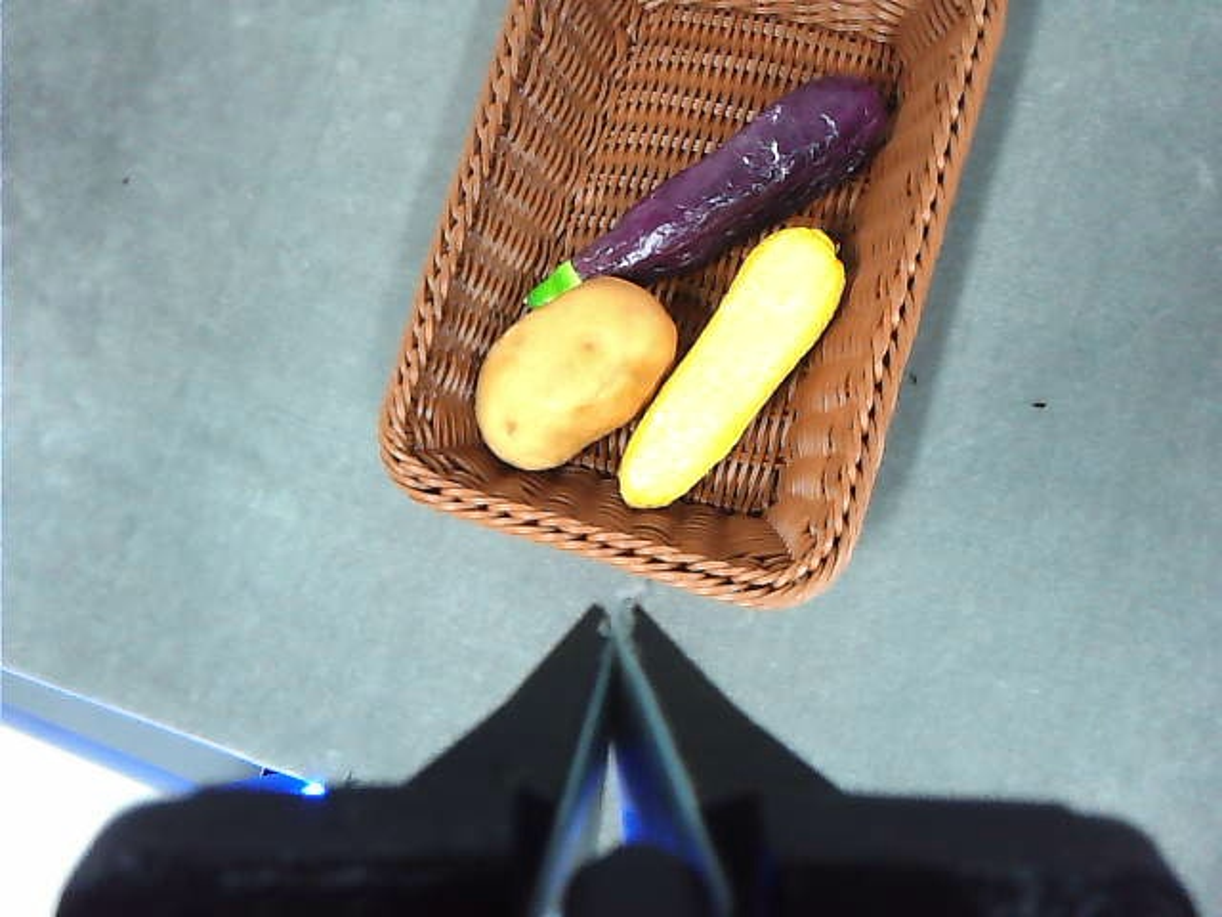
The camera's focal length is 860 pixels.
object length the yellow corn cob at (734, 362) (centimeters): 13.3
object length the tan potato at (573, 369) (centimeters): 9.1
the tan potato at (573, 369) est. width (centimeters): 6.0
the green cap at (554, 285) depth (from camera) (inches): 14.8
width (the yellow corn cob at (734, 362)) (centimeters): 3.9
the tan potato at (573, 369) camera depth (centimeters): 33.8
